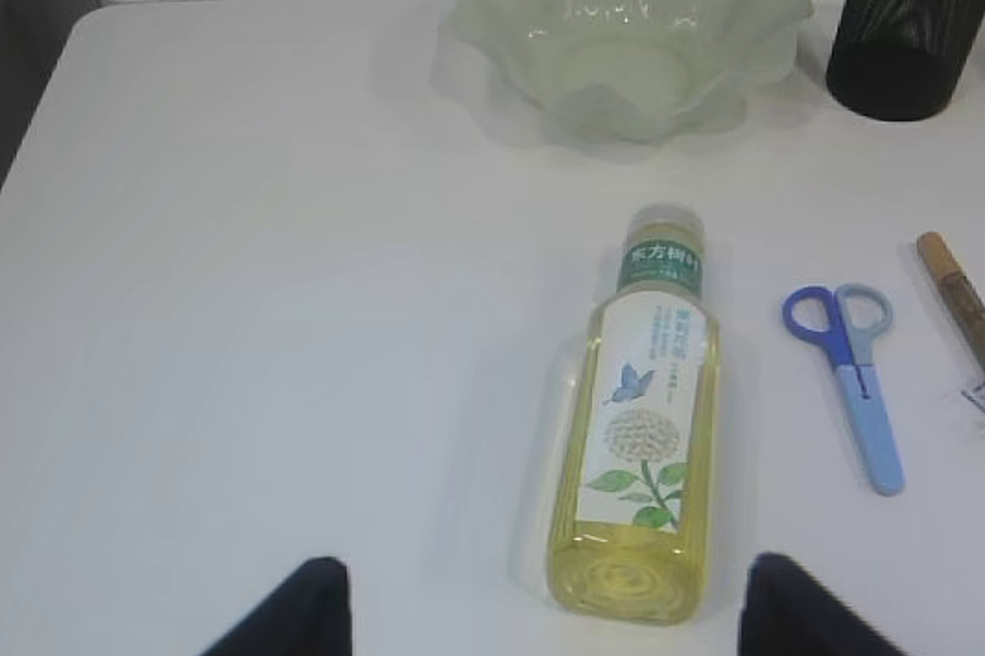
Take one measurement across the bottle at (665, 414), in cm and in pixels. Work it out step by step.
Physical size: about 5.5 cm
Edge pixels: (576, 408), (714, 418)
Size in pixels = sqrt((714 - 576)^2 + (418 - 408)^2) = 138 px
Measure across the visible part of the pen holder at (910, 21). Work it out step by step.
Physical size: about 7.7 cm
Edge pixels: (841, 17), (969, 51)
Size in pixels = sqrt((969 - 841)^2 + (51 - 17)^2) = 132 px
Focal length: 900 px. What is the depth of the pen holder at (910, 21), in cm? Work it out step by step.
Distance from the camera = focal length * physical size / size in pixels = 900 * 7.7 / 132 = 52.5 cm
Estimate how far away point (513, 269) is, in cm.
49.4
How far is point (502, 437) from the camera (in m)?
0.43
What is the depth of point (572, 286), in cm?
48.6
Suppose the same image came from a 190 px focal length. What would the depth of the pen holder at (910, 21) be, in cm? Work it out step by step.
Distance from the camera = focal length * physical size / size in pixels = 190 * 7.7 / 132 = 11.1 cm
